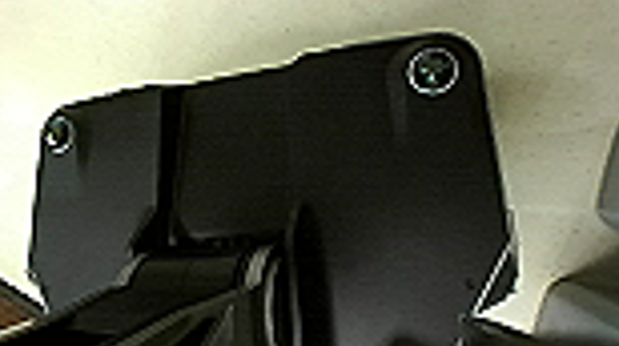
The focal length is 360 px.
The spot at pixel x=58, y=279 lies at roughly 51.3 centimeters from the camera.
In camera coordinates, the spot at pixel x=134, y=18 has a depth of 85.4 centimeters.
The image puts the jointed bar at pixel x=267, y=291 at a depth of 36.4 centimeters.
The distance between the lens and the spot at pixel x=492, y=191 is 38.1 centimeters.
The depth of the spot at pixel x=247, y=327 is 32.0 centimeters.
